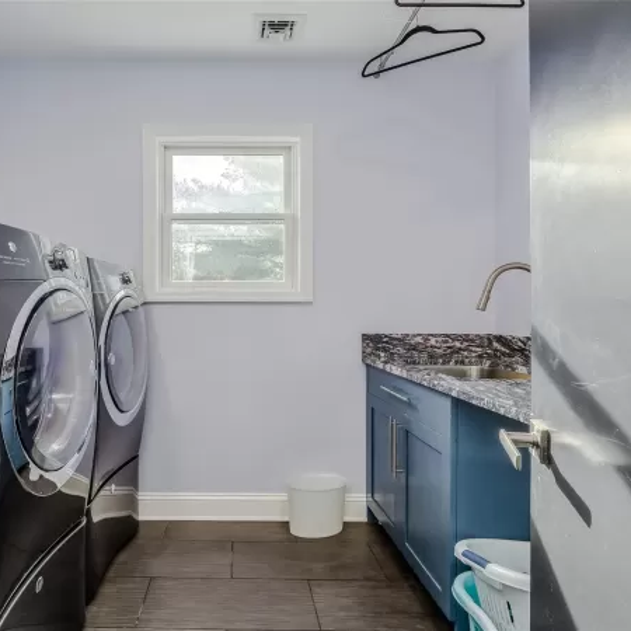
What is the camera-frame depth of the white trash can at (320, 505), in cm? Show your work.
Edges: (317, 472), (316, 538)
Actual size across the view: about 31.6 cm
Size in pixels = sqrt((317 - 316)^2 + (538 - 472)^2) = 66 px
Focal length: about 550 px
Depth = focal length * actual size / size in pixels = 550 * 31.6 / 66 = 263.3 cm
